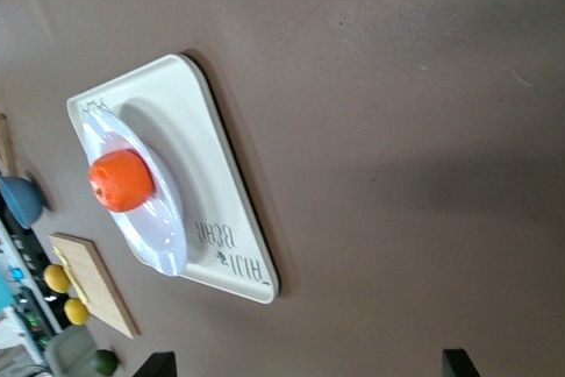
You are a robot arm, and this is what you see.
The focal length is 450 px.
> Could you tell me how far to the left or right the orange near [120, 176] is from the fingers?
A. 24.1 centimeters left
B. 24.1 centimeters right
A
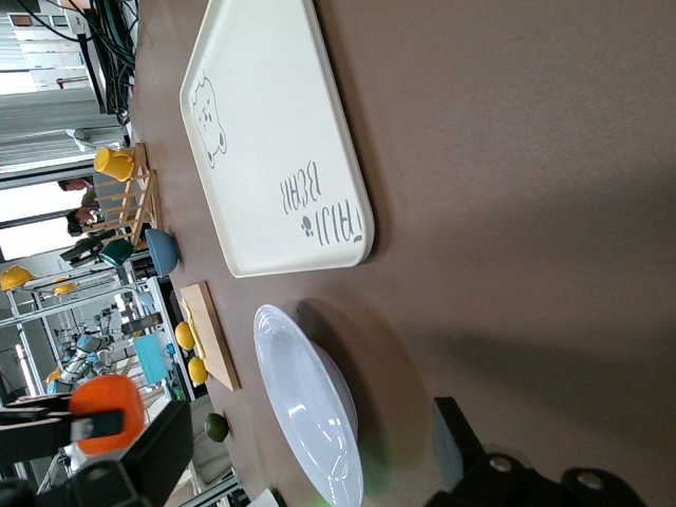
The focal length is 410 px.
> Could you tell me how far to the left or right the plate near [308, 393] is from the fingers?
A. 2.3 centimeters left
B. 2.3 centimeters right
A
